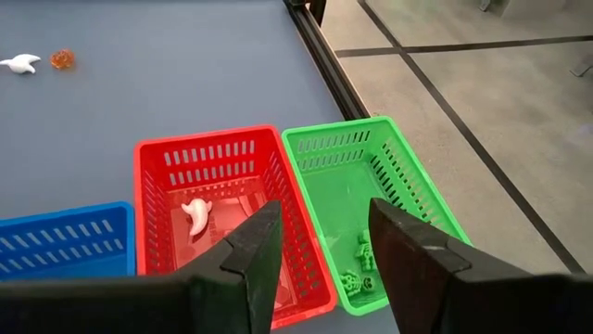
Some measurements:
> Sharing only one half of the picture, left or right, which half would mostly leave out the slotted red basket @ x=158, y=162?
right
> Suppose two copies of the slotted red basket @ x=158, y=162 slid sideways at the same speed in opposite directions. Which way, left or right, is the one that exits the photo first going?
left
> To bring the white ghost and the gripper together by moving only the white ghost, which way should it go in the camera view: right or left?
right
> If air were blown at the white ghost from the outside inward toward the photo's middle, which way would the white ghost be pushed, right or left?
right
